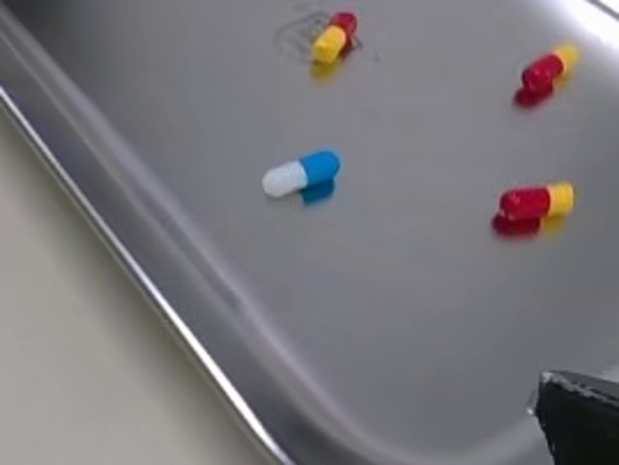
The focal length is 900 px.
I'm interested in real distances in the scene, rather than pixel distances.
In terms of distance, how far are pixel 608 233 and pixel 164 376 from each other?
0.116m

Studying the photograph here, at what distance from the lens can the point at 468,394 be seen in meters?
0.197

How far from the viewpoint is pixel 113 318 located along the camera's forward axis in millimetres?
200

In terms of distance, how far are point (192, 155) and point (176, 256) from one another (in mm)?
62

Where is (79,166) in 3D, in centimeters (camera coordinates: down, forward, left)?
(-1.5, 19.6, 5.1)

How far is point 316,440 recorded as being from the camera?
0.510 feet

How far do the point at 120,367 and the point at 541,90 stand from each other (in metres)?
0.148

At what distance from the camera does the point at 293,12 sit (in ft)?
0.935

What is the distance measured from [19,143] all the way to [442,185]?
11.2cm

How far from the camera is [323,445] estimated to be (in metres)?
0.155

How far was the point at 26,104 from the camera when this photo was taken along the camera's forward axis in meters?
0.209

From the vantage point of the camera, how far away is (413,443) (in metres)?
0.187

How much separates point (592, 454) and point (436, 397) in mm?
100

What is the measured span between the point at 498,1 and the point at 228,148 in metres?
0.108

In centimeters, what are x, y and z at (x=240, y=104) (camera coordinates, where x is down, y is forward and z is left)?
(-3.5, 25.4, 2.0)

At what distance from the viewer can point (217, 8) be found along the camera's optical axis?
283 mm

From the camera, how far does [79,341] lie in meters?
0.195

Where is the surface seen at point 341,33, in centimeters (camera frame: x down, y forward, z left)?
(-5.6, 26.9, -0.8)
